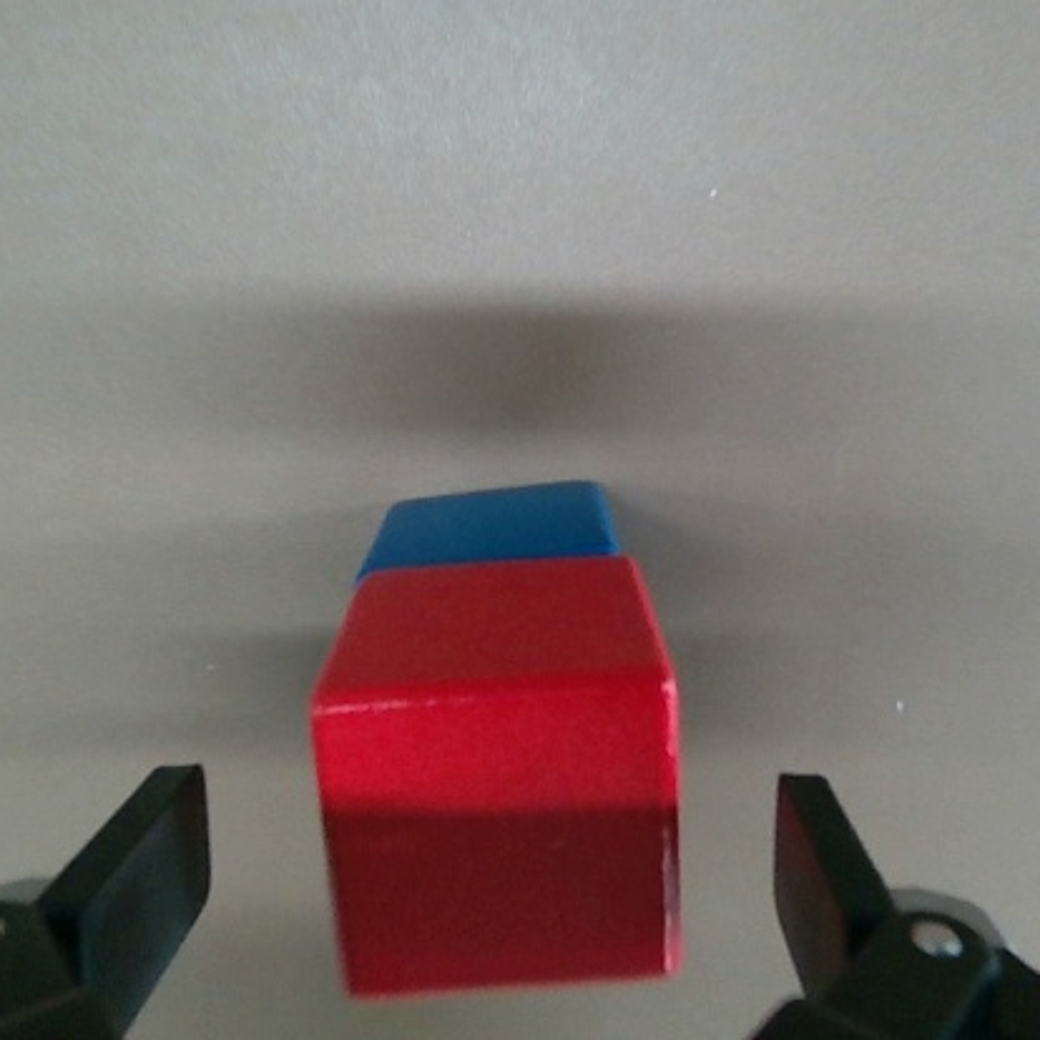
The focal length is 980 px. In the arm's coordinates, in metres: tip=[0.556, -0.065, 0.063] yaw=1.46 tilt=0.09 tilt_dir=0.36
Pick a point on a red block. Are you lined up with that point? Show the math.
Red block: at (498, 777)
Spot straight below the gripper: (499, 794)
Offset right in the picture ≈ 0.001 m
Offset up in the picture ≈ 0.021 m
Picture right, in the arm's axes = (cos(yaw), sin(yaw)) = (cos(1.46), sin(1.46)) = (0.111, 0.994)
Picture up, in the arm's axes = (-sin(yaw), cos(yaw)) = (-0.994, 0.111)
Move = offset right × picture right + offset up × picture up = 0.001 × (0.111, 0.994) + 0.021 × (-0.994, 0.111) = (-0.021, 0.003) m
New position = tip + move = (0.556, -0.065) + (-0.021, 0.003) = (0.535, -0.062) m
Distance to move = √((-0.021)² + 0.003²) = 0.021 m
Lined up (within 0.02 m)? 0.021 ≥ 0.02, so no
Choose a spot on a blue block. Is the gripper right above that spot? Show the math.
Blue block: at (491, 526)
Spot straight below the gripper: (499, 794)
Offset right in the picture ≈ -0.002 m
Offset up in the picture ≈ 0.034 m
Picture right, in the arm's axes = (cos(yaw), sin(yaw)) = (cos(1.46), sin(1.46)) = (0.111, 0.994)
Picture up, in the arm's axes = (-sin(yaw), cos(yaw)) = (-0.994, 0.111)
Move = offset right × picture right + offset up × picture up = -0.002 × (0.111, 0.994) + 0.034 × (-0.994, 0.111) = (-0.034, 0.002) m
New position = tip + move = (0.556, -0.065) + (-0.034, 0.002) = (0.522, -0.063) m
Distance to move = √((-0.034)² + 0.002²) = 0.034 m
Lined up (within 0.02 m)? 0.034 ≥ 0.02, so no
